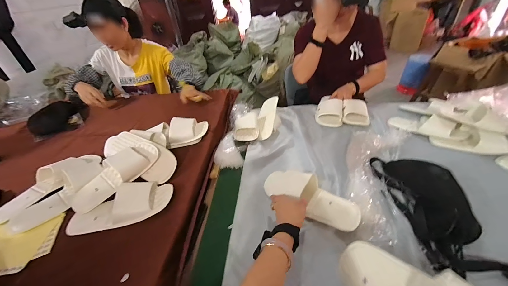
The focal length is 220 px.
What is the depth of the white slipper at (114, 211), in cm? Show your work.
Edge pixels: (67, 225), (173, 190)
Real size parallel to the image plane ~ 25.7 cm
Apparent size = sqrt((173 - 67)**2 + (225 - 190)**2) = 112 px
Depth = focal length * real size / apparent size = 220 * 25.7 / 112 = 50.5 cm
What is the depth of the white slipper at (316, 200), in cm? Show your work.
Edge pixels: (270, 174), (360, 223)
Real size parallel to the image plane ~ 28.3 cm
Apparent size = sqrt((360 - 270)**2 + (223 - 174)**2) = 102 px
Depth = focal length * real size / apparent size = 220 * 28.3 / 102 = 61.0 cm
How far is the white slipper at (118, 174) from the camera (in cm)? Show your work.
Edge pixels: (71, 204), (154, 145)
Real size parallel to the image plane ~ 25.9 cm
Apparent size = sqrt((154 - 71)**2 + (204 - 145)**2) = 102 px
Depth = focal length * real size / apparent size = 220 * 25.9 / 102 = 55.9 cm
